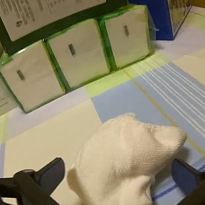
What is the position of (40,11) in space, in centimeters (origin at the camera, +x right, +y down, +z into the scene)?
(-8.8, -12.5, 24.2)

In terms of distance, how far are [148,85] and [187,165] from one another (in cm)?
17.2

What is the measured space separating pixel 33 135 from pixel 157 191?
0.18m

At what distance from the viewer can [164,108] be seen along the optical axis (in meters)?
0.23

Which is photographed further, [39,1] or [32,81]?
[32,81]

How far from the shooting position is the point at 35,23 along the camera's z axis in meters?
0.25

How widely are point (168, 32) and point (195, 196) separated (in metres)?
0.35

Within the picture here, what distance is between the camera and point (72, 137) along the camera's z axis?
0.773ft

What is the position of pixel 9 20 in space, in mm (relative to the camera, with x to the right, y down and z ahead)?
(-128, -113, 232)

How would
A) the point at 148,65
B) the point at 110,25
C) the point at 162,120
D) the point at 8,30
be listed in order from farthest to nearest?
the point at 148,65, the point at 110,25, the point at 8,30, the point at 162,120

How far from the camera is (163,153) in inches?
4.95

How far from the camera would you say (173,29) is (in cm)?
35.3

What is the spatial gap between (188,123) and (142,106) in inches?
2.54

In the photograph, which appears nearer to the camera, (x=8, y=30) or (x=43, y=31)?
(x=8, y=30)

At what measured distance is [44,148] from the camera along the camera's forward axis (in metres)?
0.23

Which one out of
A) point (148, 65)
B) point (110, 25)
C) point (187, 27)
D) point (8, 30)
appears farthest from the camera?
point (187, 27)

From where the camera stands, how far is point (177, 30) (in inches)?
14.85

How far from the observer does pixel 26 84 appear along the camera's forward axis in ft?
0.92

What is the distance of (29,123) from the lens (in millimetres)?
282

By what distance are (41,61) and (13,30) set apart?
6.2 centimetres

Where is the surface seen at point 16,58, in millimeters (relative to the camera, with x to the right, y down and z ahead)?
(-123, -63, 256)

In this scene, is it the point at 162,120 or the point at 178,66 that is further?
the point at 178,66

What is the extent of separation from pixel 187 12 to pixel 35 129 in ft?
1.57
